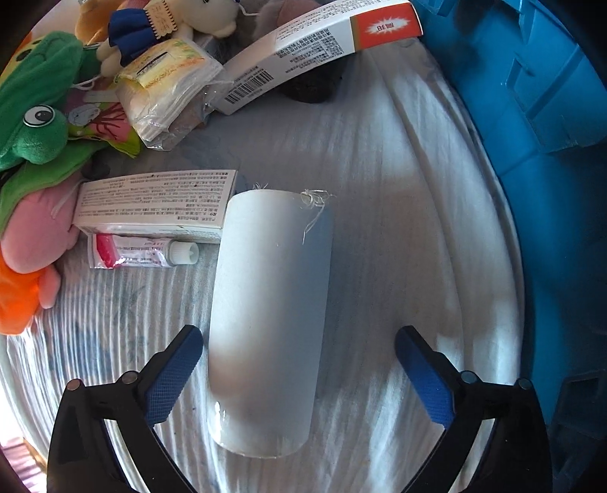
Nearer to camera: the smooth white tube at (x=272, y=315), or the small ointment tube at (x=140, y=254)? Tell me briefly. The smooth white tube, by the look of it.
quick q: the spot at pixel (x=262, y=388) farther from cam than the printed carton at (x=151, y=205)? No.
Tell me how far into the scene the spot at pixel (x=341, y=168) sits, measured from the camera. Tell me briefly. Maybe 5 in.
At what distance from the camera does the spot at pixel (x=340, y=160) appear? Tell me briefly. About 5 in from the camera.
Is the spot at pixel (x=478, y=161) in front of the spot at pixel (x=164, y=404), as seen from the camera? No.
Work out how far the spot at pixel (x=343, y=297) is from the camera's viewpoint. Tell me briefly. It's about 5 in away.
